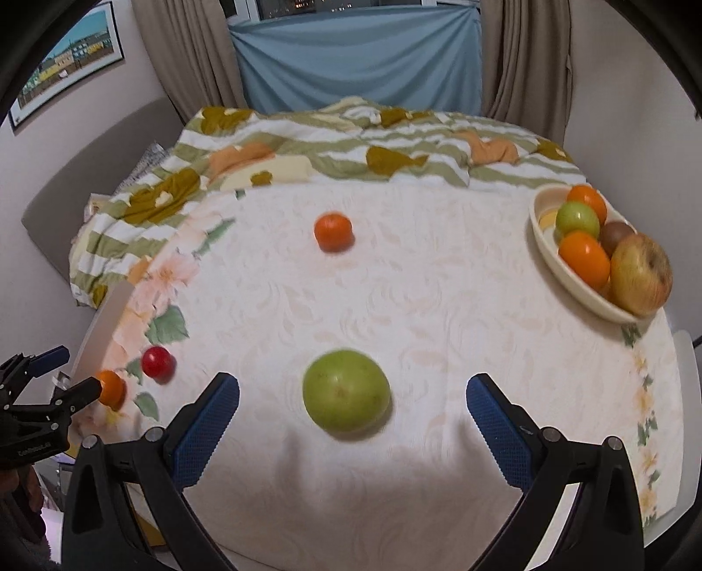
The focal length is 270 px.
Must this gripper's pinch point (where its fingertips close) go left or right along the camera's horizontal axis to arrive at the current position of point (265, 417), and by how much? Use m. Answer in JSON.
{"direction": "left", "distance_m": 0.063}

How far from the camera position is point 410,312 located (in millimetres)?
209

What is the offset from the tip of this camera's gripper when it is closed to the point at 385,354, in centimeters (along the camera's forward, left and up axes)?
(6.3, -2.4, -0.2)

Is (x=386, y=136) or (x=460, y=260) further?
(x=386, y=136)

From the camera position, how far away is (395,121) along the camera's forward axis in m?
0.91

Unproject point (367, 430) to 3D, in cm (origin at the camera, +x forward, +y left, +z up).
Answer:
(16.2, -1.0, -8.5)

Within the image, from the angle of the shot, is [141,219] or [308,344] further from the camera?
[141,219]

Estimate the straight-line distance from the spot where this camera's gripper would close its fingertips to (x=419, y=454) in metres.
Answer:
0.08

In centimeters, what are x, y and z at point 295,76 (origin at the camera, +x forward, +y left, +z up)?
(108.6, 31.4, 124.0)

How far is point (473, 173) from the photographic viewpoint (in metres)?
0.66

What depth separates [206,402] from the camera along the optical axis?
0.273ft

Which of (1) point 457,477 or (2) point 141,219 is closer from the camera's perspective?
(1) point 457,477

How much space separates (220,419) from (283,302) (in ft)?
0.49

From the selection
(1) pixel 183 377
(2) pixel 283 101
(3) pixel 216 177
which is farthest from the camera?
(2) pixel 283 101

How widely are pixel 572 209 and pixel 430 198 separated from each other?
167 millimetres

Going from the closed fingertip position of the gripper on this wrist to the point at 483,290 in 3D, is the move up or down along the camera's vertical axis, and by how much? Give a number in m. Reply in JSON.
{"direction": "up", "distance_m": 0.045}

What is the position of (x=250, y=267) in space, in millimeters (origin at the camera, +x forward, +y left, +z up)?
(261, 103, 34)

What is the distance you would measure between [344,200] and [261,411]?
243 millimetres

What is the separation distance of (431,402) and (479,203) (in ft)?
0.78

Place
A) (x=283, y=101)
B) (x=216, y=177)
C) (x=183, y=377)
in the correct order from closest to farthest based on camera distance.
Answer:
(x=183, y=377) → (x=216, y=177) → (x=283, y=101)

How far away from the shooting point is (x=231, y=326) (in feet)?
0.73

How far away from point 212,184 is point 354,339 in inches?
32.61

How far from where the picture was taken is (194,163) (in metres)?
0.77

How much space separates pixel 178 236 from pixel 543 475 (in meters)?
0.43

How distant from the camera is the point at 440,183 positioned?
523mm

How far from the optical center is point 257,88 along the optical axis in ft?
3.74

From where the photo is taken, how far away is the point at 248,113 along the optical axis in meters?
0.81
